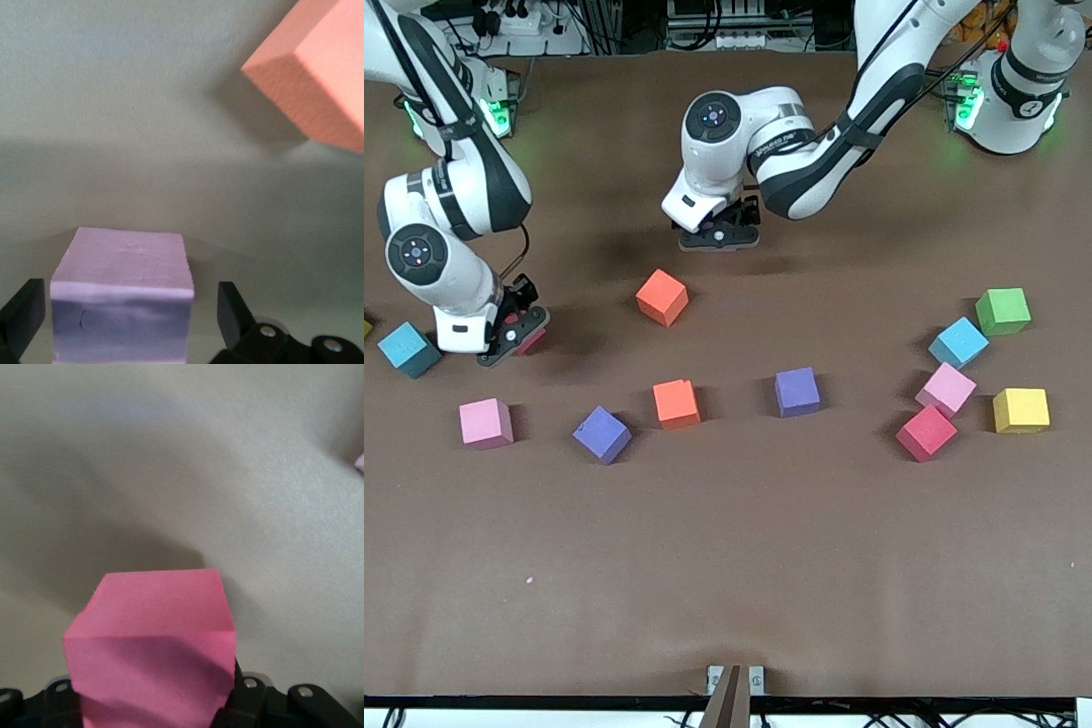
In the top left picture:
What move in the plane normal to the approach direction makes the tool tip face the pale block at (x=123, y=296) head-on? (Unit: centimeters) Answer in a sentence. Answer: The sideways and vertical offset from the gripper's axis to the pale block at (x=123, y=296) is 0.1 cm to the left and 1.8 cm up.
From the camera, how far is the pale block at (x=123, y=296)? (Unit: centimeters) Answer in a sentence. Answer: The estimated depth of the pale block at (x=123, y=296) from the camera is 12.6 cm.
